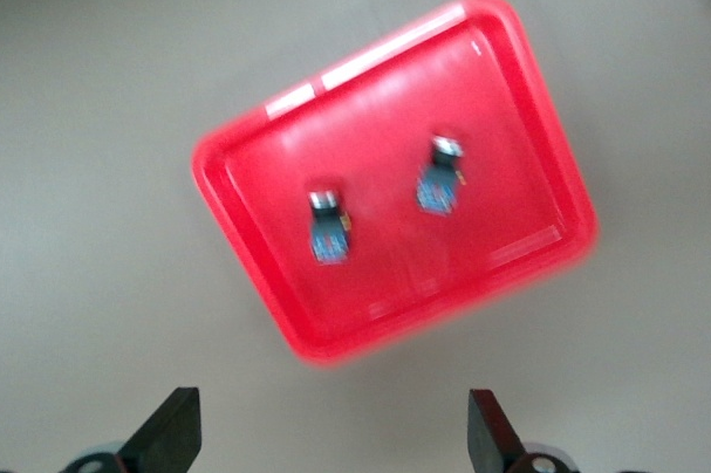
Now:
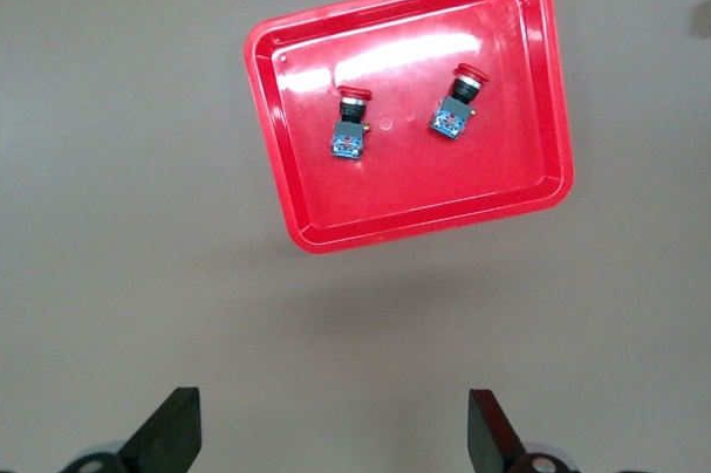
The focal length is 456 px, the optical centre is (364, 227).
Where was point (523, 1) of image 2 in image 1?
[489, 35]
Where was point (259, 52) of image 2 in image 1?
[209, 169]
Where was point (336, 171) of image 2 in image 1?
[325, 273]
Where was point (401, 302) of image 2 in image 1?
[432, 393]
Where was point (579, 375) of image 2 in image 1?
[658, 431]
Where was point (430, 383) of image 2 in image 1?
hidden
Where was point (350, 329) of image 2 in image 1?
[384, 432]
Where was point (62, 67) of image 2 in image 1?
[15, 231]
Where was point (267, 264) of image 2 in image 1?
[278, 382]
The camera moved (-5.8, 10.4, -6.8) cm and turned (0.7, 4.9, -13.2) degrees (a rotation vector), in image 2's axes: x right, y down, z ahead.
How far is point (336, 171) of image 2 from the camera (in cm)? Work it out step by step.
In image 1: (325, 273)
Lens distortion: small
Corrected for the turn = (325, 273) rotated by (-0.7, -4.9, 13.2) degrees = (275, 264)
Disparity in y = 264 − 171 = 93 px
Pixels from centre = 264 − 227 = 37 px
Depth = (focal length × move down − pixels from centre × move ahead) ÷ disparity = (456 × 10.4 − 37 × (-6.8)) ÷ 93 = (4742.4 − (-251.6)) ÷ 93 = 4994 ÷ 93 = 53.7 cm
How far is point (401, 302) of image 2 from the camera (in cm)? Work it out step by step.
In image 1: (432, 393)
Lens distortion: small
Corrected for the turn = (432, 393) rotated by (-0.7, -4.9, 13.2) degrees = (353, 405)
Disparity in y = 405 − 302 = 103 px
Pixels from centre = 405 − 227 = 178 px
Depth = (focal length × move down − pixels from centre × move ahead) ÷ disparity = (456 × 10.4 − 178 × (-6.8)) ÷ 103 = (4742.4 − (-1210.4)) ÷ 103 = 5952.8 ÷ 103 = 57.8 cm
